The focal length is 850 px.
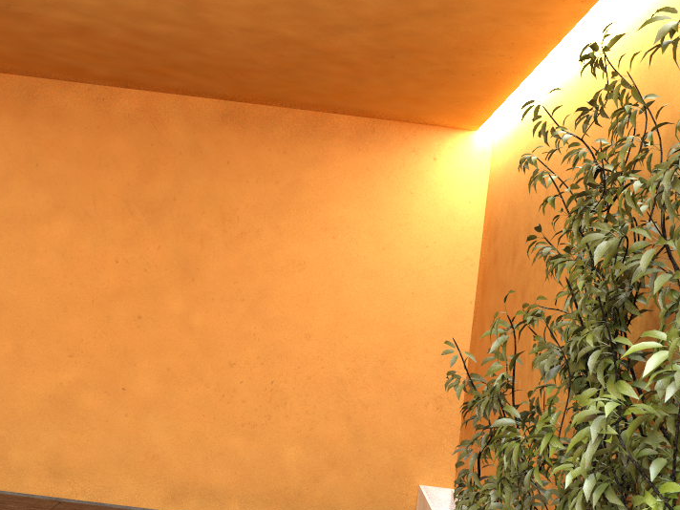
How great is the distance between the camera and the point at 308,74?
17.0 ft

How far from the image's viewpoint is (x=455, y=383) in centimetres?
338

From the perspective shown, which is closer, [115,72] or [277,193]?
[115,72]

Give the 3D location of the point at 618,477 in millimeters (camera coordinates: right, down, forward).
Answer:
(742, 592, 2271)

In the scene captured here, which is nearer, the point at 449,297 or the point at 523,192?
the point at 523,192

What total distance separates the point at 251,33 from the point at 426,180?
213cm

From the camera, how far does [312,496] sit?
20.0 ft

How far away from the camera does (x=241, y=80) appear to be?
5.55 metres

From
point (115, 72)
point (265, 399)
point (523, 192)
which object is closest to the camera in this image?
point (523, 192)

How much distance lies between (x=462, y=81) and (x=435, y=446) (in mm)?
2662

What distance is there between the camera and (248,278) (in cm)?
615

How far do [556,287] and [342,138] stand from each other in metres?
2.59

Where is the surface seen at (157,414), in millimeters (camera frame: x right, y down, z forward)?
(-1319, 1154, 6089)

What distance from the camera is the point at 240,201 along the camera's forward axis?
617cm

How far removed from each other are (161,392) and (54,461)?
0.91m

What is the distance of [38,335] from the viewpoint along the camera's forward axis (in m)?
6.10

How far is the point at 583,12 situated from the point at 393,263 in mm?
2836

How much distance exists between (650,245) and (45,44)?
390 cm

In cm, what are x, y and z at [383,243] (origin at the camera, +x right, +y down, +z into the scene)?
(32, -9, 618)

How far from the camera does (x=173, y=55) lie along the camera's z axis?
5.13 m

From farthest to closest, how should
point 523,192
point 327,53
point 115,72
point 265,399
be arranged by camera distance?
point 265,399
point 115,72
point 523,192
point 327,53

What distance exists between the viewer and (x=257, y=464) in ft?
20.0

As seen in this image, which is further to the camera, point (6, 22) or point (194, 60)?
point (194, 60)
